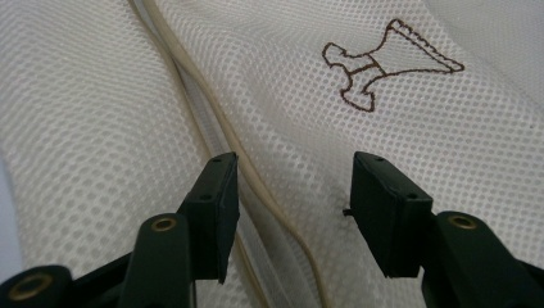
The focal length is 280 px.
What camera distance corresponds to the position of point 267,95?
0.490 ft

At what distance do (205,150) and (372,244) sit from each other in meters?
0.08

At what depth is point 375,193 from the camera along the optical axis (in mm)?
84

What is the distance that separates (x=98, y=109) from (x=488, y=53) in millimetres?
284

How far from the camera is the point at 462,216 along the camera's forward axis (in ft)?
0.22

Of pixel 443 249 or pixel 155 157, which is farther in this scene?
pixel 155 157

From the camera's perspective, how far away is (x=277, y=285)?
9.8 centimetres

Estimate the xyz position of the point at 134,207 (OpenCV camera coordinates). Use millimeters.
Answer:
(-48, 19, 97)

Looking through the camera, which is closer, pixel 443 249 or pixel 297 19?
pixel 443 249

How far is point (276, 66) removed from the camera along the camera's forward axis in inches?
6.47

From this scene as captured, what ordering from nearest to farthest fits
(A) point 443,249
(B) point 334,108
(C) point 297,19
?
(A) point 443,249 → (B) point 334,108 → (C) point 297,19

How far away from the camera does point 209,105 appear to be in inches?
5.58

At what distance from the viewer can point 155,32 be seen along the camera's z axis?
6.37 inches

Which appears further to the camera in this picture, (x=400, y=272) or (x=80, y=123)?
(x=80, y=123)

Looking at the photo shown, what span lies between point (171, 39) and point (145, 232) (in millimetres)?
128

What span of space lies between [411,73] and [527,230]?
0.10 meters

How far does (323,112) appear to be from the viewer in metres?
0.16

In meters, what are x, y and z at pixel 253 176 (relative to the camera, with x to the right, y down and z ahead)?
(-0.007, 0.009, 0.114)

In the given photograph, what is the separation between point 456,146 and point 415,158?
2.5 cm

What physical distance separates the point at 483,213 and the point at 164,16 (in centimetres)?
20.7

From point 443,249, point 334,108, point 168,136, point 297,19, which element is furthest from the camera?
point 297,19

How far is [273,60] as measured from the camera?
165 mm

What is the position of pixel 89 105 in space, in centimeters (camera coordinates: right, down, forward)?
(-8.8, -2.3, 13.4)
